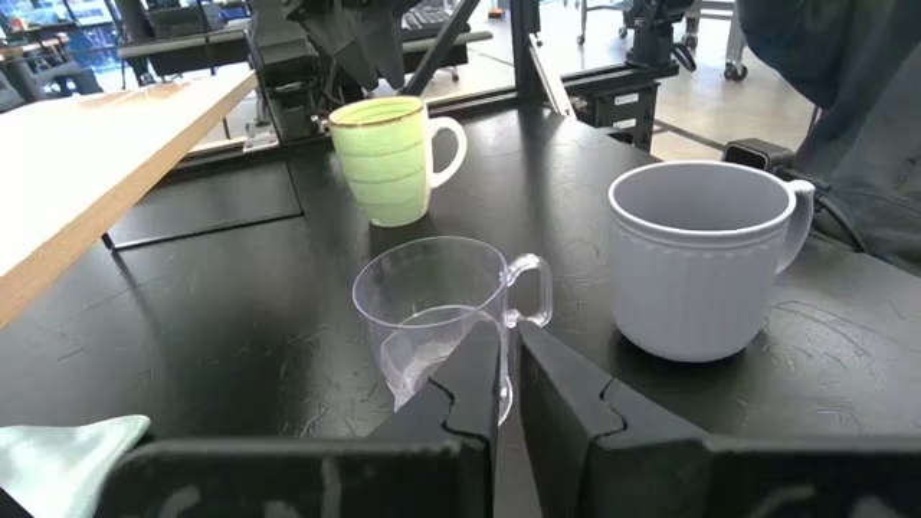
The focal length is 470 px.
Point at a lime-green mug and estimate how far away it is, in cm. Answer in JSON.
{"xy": [382, 128], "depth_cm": 38.1}
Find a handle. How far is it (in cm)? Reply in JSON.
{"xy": [442, 123], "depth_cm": 43.5}
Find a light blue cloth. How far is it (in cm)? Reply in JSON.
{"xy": [59, 459], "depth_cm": 23.5}
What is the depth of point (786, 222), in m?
0.210
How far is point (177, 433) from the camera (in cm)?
26.2
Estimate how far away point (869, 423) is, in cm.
21.0
